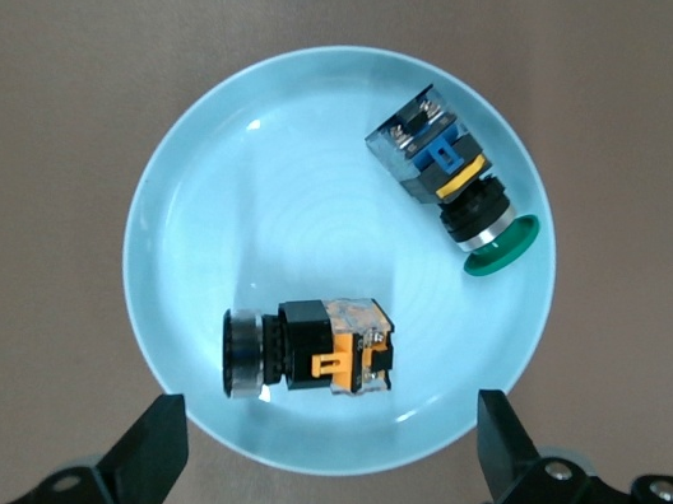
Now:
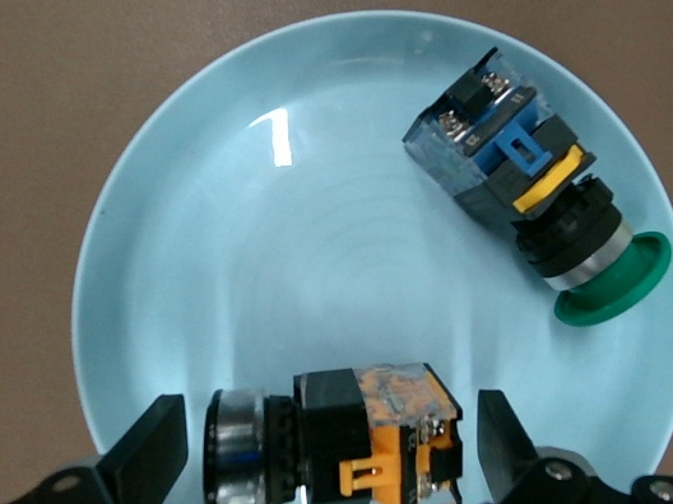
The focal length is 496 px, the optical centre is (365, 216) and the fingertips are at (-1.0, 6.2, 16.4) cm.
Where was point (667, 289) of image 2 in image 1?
[539, 254]
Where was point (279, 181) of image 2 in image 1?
[273, 163]
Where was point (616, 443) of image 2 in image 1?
[497, 363]
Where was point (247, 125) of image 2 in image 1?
[252, 120]
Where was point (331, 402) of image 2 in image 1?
[306, 319]
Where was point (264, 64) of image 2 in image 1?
[267, 77]
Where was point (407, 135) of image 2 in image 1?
[368, 137]
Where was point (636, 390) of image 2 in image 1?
[514, 324]
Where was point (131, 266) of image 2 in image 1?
[163, 221]
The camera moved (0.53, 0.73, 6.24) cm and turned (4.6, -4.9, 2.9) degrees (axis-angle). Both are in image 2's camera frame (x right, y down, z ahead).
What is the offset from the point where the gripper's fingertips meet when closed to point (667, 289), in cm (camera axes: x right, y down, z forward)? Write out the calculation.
In image 1: (539, 254)
Lens distortion: small
Corrected for the turn = (539, 254) rotated by (-4.6, 4.9, -2.9) degrees = (593, 286)
Shift in x = 593 - 667 = -74 px
Pixels from centre = 593 - 365 = 228 px
Depth = (focal length · move right - pixels from centre · move ahead) / shift = (496 · 0.53 - 228 · 6.24) / (-74) = (262.88 - 1422.72) / (-74) = -1159.84 / (-74) = 15.7 cm
Right of the camera = (x - centre x) · depth / focal length = (667 - 365) · 15.7 / 496 = 9.6 cm
Down from the camera = (y - centre y) · depth / focal length = (289 - 216) · 15.7 / 496 = 2.3 cm
Offset = (right, down, depth) - fingertips = (9.6, 2.3, 15.7) - (-1.0, 6.2, 16.4) = (10.6, -3.9, -0.7) cm
Between the fingers? no
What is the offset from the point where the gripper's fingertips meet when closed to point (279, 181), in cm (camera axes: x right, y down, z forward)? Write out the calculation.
In image 1: (273, 163)
Lens distortion: small
Corrected for the turn = (273, 163) rotated by (-4.6, 4.9, -2.9) degrees = (315, 207)
Shift in x = 315 - 279 = 36 px
Pixels from centre = 315 - 365 = -50 px
Depth = (focal length · move right - pixels from centre · move ahead) / shift = (496 · 0.53 - (-50) · 6.24) / 36 = (262.88 - (-312)) / 36 = 574.88 / 36 = 16.0 cm
Right of the camera = (x - centre x) · depth / focal length = (279 - 365) · 16.0 / 496 = -2.8 cm
Down from the camera = (y - centre y) · depth / focal length = (181 - 216) · 16.0 / 496 = -1.1 cm
Offset = (right, down, depth) - fingertips = (-2.8, -1.1, 16.0) - (-1.0, 6.2, 16.4) = (-1.8, -7.3, -0.4) cm
Between the fingers? no
